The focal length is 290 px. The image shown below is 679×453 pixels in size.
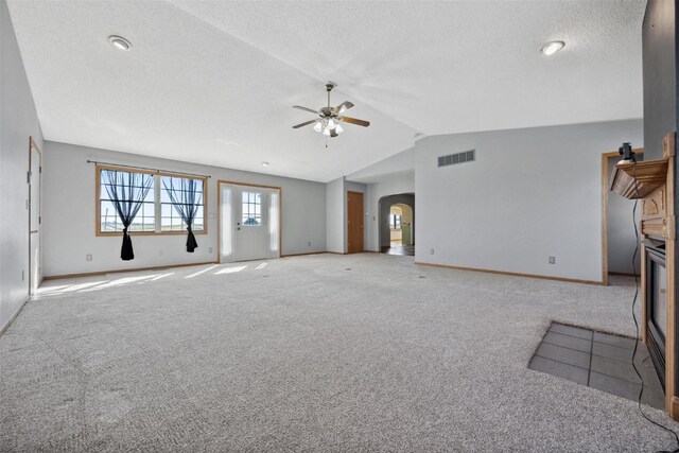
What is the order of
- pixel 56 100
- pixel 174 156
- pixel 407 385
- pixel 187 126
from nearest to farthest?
pixel 407 385
pixel 56 100
pixel 187 126
pixel 174 156

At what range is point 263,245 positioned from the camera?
840 cm

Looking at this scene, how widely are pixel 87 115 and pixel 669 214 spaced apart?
6.64 metres

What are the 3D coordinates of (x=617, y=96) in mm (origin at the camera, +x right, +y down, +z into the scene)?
(3628, -1700, 3734)

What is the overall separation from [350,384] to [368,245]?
8.70 metres

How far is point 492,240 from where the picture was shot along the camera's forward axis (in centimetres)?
586

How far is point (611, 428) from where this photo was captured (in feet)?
4.63

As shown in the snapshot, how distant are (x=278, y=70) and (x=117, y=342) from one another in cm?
359

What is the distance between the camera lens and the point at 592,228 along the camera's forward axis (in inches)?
189

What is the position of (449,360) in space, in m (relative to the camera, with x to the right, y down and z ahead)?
(0.81, 0.98, 2.10)

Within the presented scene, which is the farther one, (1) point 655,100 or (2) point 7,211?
(2) point 7,211

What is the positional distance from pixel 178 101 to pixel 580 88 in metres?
5.55

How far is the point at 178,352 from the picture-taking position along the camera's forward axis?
2.23 metres

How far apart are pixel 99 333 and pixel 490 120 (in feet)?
20.4

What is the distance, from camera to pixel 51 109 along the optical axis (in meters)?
4.30

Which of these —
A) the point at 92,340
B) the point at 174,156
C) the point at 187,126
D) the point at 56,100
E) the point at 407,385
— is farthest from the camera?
the point at 174,156

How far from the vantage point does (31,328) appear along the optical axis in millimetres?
2750

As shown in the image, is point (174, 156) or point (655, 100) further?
point (174, 156)

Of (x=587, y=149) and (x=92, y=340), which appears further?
(x=587, y=149)

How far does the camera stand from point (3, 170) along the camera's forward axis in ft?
8.41

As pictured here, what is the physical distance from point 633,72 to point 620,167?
2524mm

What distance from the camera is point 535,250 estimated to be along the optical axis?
5.34 metres

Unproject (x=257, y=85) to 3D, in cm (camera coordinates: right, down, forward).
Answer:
(-121, -207, 420)
